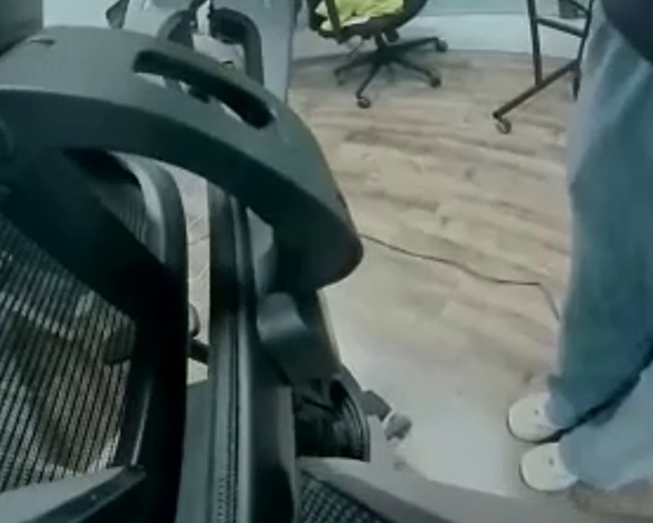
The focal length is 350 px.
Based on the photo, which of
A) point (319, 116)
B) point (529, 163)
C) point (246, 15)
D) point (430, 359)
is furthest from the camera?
point (319, 116)

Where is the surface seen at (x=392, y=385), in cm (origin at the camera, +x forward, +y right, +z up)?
(105.7, 20.7, -36.1)

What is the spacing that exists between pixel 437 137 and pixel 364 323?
0.961 m

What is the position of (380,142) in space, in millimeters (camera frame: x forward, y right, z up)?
(1758, 274, 570)

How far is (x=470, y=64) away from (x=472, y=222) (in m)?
1.165

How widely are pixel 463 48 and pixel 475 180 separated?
3.879 feet

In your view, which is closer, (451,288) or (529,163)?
(451,288)

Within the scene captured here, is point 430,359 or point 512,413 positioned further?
point 430,359

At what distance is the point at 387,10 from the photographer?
5.162 ft

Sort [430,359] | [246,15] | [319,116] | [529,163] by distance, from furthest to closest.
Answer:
[319,116], [529,163], [430,359], [246,15]

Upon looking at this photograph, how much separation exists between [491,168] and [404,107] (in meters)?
0.648

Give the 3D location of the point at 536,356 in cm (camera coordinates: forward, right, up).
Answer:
(98.3, 60.1, -25.0)

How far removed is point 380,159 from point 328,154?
28.9 cm

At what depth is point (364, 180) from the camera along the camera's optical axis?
163.3cm

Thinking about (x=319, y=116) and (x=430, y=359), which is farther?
(x=319, y=116)

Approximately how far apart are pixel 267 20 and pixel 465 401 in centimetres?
102.0

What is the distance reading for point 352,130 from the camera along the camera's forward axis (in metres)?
1.894

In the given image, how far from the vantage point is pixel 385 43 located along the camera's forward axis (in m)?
1.946

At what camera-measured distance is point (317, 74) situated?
246.8 centimetres

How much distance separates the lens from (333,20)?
1.603 meters

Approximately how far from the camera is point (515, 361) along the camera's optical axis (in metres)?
0.994

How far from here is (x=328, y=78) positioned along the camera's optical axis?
7.737 feet

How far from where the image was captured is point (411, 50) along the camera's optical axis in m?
2.222
